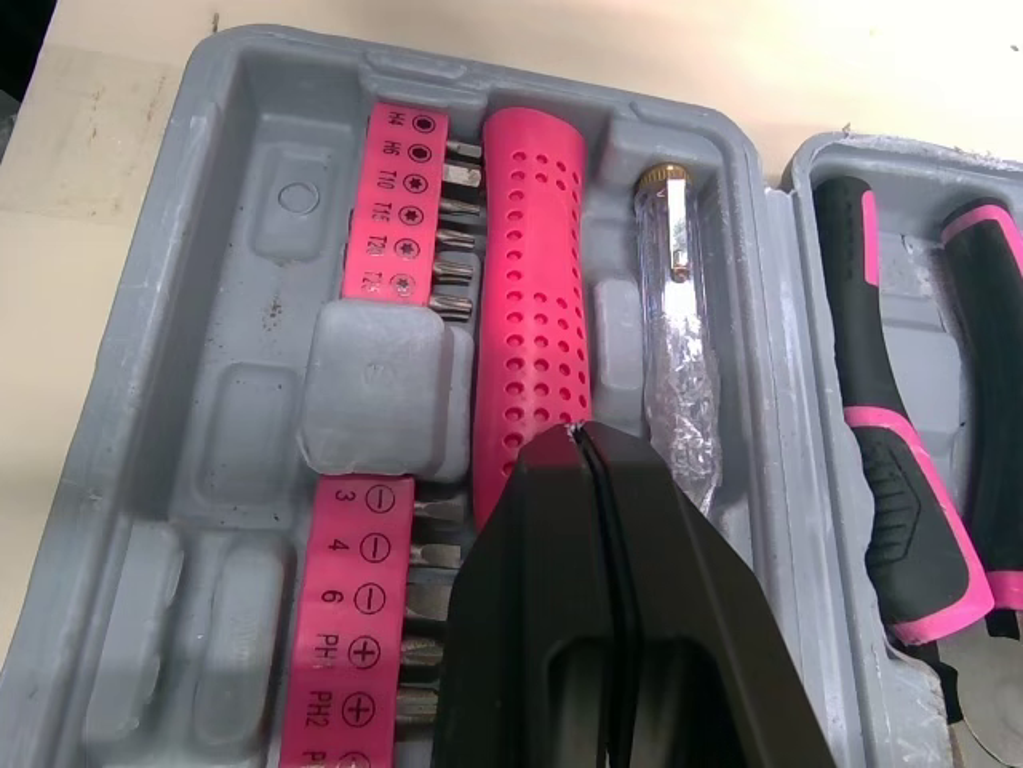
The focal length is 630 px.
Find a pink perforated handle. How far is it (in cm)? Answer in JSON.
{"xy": [534, 290], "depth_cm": 12.1}
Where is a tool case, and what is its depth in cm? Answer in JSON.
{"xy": [240, 320], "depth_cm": 12.2}
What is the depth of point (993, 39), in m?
0.20
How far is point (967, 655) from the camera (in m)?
0.11
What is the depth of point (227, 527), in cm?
10.8
